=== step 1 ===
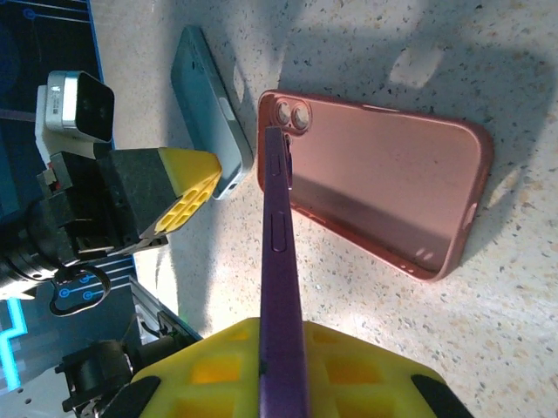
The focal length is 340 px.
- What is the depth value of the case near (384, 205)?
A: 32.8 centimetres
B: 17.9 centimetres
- B: 17.9 centimetres
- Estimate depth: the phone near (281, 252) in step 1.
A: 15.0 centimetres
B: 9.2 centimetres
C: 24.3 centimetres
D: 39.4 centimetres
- B: 9.2 centimetres
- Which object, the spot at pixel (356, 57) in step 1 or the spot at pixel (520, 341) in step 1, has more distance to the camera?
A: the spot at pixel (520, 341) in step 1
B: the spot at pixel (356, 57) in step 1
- B: the spot at pixel (356, 57) in step 1
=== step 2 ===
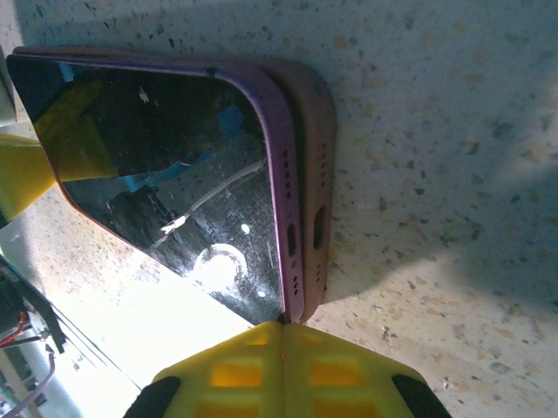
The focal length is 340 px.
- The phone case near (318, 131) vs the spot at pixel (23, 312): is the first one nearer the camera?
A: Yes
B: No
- A: Yes
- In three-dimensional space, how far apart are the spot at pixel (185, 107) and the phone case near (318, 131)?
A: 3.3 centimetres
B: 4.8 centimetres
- A: 3.3 centimetres
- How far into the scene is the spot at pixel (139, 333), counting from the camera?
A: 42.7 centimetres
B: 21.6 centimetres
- B: 21.6 centimetres
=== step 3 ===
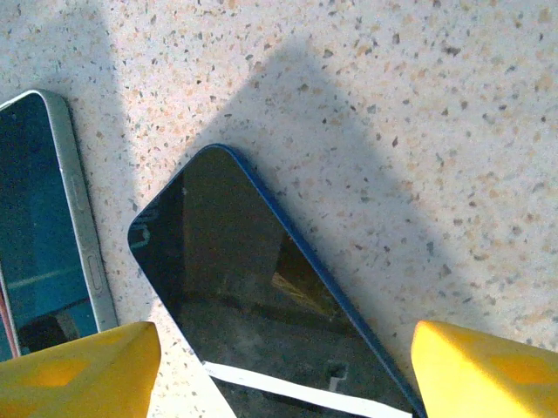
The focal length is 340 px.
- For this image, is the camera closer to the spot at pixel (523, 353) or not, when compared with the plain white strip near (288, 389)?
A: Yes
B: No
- A: Yes
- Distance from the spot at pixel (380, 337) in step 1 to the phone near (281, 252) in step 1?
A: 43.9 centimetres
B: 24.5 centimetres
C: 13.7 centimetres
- C: 13.7 centimetres
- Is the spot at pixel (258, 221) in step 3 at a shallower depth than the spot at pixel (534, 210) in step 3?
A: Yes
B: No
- B: No
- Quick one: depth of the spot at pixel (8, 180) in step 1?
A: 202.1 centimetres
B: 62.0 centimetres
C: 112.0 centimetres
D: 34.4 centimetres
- B: 62.0 centimetres
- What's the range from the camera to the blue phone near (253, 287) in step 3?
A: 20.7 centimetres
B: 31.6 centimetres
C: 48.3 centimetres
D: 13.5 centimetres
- D: 13.5 centimetres
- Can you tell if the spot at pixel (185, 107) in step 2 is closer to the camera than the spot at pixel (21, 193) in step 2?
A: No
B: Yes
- B: Yes
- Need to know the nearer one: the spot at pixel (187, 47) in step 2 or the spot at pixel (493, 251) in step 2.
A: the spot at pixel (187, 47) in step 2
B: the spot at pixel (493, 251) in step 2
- B: the spot at pixel (493, 251) in step 2
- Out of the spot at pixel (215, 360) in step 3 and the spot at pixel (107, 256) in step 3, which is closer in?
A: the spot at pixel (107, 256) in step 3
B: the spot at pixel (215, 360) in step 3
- B: the spot at pixel (215, 360) in step 3
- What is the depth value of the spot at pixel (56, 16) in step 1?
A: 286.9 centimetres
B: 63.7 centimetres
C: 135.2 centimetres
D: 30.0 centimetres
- B: 63.7 centimetres
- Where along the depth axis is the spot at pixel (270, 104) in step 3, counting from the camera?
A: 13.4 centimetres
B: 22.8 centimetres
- A: 13.4 centimetres
